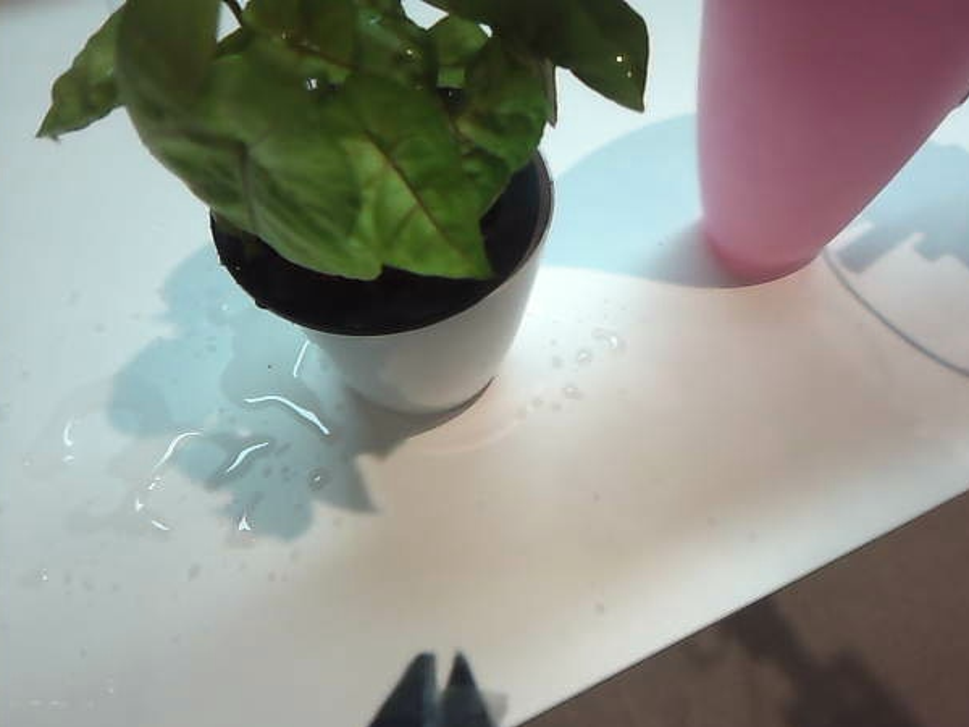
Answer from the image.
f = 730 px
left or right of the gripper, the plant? From what I can see, left.
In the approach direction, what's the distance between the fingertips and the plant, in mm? About 101 millimeters.
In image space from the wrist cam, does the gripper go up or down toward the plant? I'd say up.
